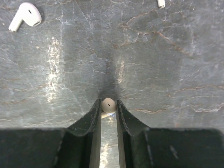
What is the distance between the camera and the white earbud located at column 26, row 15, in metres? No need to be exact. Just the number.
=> 0.11
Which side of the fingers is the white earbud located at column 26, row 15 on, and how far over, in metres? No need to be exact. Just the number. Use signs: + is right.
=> -0.07
